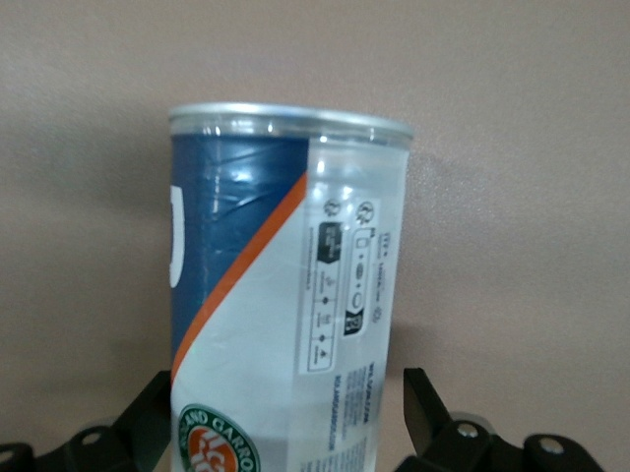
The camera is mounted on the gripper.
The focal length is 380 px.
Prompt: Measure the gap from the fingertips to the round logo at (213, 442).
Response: About 6.2 cm straight-line.

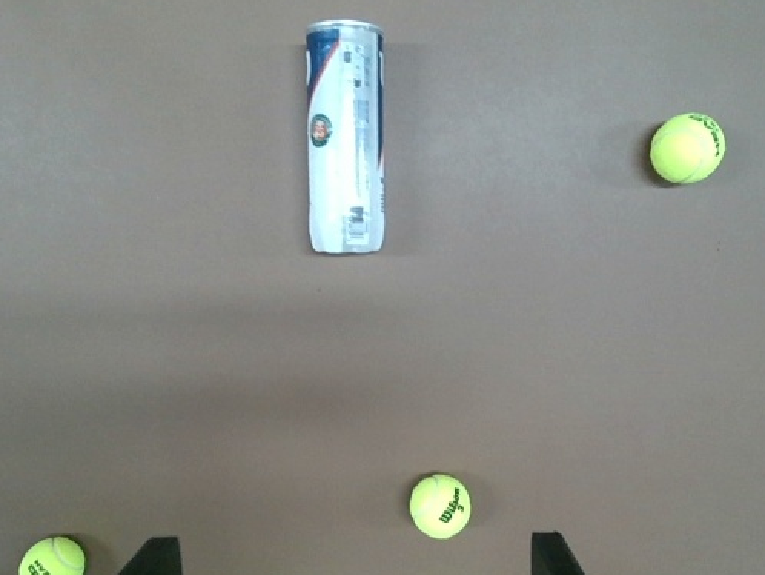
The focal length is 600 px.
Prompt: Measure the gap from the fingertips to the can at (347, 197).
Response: About 44.0 cm straight-line.

